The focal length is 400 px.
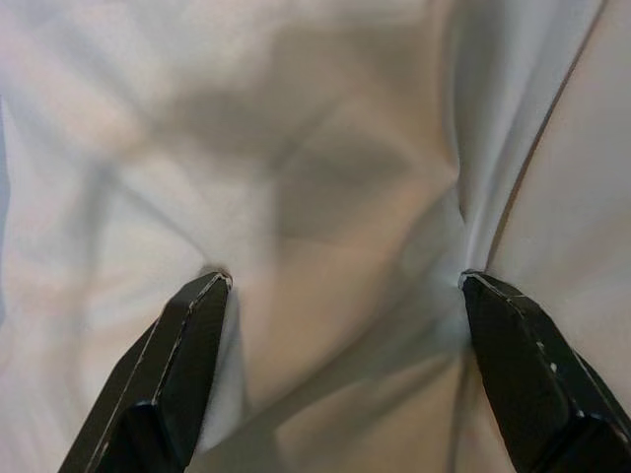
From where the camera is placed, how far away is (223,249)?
103 mm

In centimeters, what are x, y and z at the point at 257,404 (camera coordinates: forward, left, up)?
(9.8, 1.4, -4.0)

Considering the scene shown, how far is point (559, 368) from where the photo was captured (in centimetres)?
7.3

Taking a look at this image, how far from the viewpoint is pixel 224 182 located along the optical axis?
0.10 metres

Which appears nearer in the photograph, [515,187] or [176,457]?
[176,457]

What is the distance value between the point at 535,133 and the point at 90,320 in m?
0.12

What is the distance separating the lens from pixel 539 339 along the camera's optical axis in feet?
0.25

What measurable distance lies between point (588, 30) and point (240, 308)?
0.330ft

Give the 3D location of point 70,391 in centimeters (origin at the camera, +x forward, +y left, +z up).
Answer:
(10.7, 6.5, -4.1)

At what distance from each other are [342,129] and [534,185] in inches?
1.95

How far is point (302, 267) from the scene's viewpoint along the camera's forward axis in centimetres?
10.2

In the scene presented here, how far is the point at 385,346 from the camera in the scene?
10.4 centimetres

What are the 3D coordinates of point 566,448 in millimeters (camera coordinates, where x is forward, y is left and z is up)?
(70, -44, -37)

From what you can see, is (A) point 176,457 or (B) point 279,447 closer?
(A) point 176,457

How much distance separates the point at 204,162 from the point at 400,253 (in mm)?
54

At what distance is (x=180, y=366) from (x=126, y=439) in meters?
0.01

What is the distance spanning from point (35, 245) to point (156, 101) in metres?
0.05

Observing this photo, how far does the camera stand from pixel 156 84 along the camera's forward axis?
3.82 inches

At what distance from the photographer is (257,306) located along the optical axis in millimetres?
101

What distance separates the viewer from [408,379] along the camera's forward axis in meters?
0.10

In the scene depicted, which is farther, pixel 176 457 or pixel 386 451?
pixel 386 451
